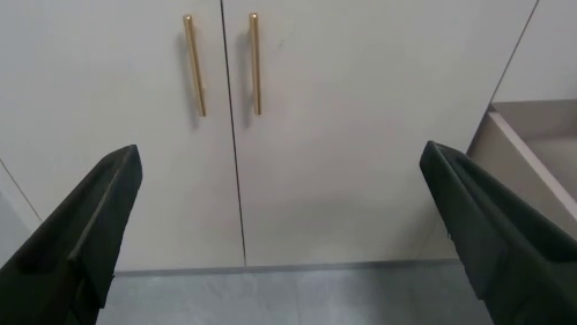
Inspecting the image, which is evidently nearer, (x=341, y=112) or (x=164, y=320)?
(x=341, y=112)

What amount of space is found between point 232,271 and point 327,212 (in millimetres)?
385

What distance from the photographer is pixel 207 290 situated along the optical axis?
0.981 meters

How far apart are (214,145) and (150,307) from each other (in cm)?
55.9

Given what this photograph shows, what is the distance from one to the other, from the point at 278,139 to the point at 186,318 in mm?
575

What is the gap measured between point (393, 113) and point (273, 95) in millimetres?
199

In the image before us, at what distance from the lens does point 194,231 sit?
0.793 meters

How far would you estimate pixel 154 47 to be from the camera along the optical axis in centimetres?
50.1

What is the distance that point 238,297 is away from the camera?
97.0 cm

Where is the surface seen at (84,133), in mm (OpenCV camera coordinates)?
(-333, -48, 587)

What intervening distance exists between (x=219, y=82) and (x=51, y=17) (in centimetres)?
23.2

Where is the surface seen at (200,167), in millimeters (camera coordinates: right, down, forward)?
(-157, 9, 663)

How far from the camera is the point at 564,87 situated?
62.3cm

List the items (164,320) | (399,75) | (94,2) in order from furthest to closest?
1. (164,320)
2. (399,75)
3. (94,2)

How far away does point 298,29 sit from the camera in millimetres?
504

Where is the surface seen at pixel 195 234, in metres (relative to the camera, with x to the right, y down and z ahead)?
(-0.201, 0.157, 0.800)

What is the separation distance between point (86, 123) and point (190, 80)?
0.625 ft

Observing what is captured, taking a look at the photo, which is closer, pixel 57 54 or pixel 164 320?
pixel 57 54

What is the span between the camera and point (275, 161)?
0.670 meters

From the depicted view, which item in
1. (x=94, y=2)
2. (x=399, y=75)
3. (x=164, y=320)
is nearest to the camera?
(x=94, y=2)

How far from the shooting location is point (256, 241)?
83.7cm

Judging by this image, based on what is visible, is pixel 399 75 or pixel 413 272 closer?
pixel 399 75

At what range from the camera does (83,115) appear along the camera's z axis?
0.563 meters
